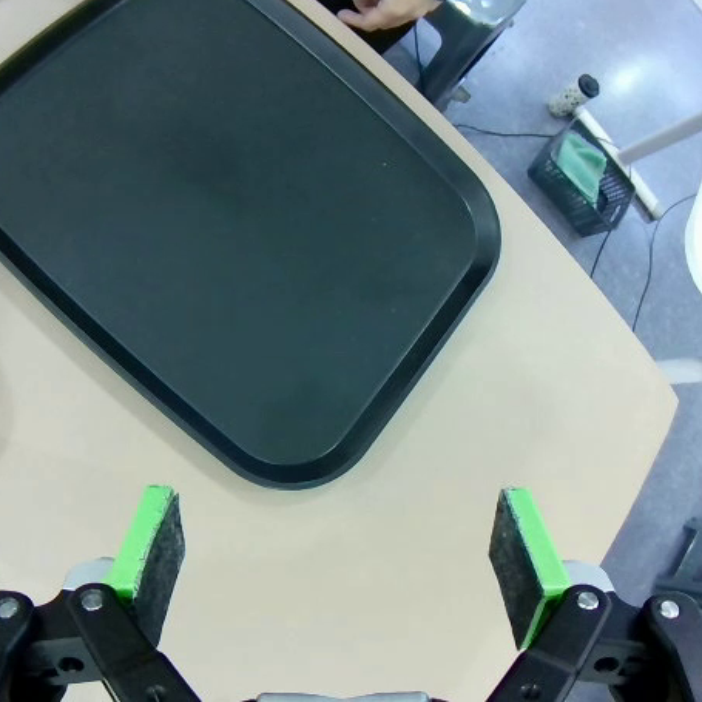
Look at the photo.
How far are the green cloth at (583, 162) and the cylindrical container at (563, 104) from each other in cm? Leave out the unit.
21.7
